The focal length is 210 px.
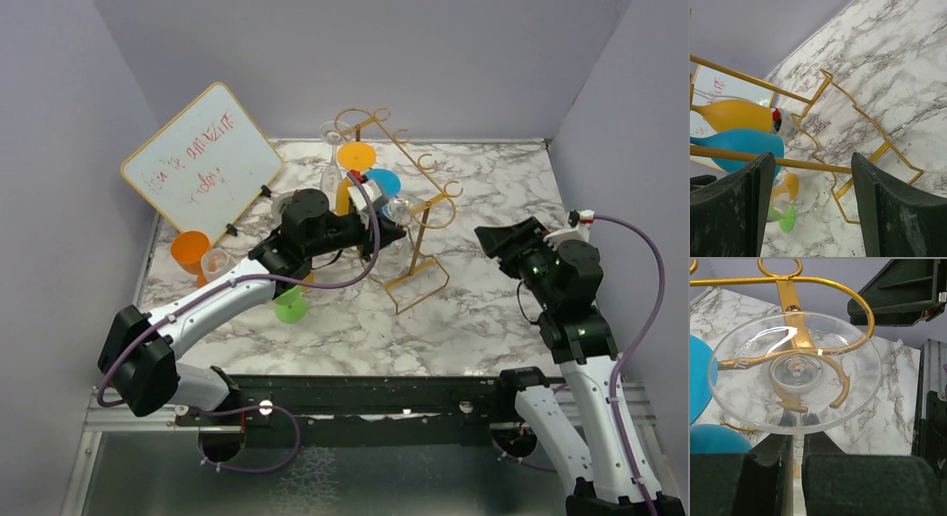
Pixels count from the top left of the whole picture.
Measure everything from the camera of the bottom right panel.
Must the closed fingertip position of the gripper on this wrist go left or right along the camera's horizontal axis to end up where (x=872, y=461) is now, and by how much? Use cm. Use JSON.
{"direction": "right", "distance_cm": 2.0}

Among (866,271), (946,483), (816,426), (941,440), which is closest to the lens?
(816,426)

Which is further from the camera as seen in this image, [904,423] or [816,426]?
[904,423]

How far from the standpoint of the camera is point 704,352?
9.5cm

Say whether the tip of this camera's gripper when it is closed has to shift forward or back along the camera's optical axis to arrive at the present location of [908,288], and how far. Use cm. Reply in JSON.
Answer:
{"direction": "forward", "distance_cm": 5.8}

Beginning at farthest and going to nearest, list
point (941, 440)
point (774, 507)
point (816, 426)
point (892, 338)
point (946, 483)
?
point (892, 338), point (941, 440), point (946, 483), point (816, 426), point (774, 507)

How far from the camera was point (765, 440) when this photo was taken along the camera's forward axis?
0.092 meters

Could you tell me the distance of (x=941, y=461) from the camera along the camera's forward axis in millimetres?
434

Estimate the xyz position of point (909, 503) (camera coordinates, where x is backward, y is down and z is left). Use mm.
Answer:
(-30, 16, -13)

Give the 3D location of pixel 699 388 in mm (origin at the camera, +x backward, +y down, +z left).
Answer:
(-83, 0, 49)

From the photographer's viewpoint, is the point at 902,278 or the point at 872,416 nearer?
the point at 902,278

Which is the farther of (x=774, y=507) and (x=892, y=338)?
(x=892, y=338)

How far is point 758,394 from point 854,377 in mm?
50

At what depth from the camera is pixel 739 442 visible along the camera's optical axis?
156 millimetres

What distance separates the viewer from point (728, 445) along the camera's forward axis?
0.474 ft

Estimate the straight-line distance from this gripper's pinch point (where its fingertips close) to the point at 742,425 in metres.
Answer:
0.324

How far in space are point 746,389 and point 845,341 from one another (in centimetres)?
6.2

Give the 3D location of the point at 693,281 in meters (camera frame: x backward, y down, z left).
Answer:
(-0.137, -0.071, 0.084)

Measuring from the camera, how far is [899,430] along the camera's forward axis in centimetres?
46.9

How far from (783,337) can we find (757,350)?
0.017 metres

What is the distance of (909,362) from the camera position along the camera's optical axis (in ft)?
1.981

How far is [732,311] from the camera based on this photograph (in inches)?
25.48

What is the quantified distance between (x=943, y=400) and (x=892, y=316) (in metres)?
0.356

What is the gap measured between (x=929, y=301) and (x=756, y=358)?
168mm

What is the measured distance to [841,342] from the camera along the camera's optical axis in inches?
4.86

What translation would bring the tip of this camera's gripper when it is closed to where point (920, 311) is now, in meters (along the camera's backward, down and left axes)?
(-0.087, -0.105, -0.125)

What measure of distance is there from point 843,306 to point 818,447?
2.080 ft
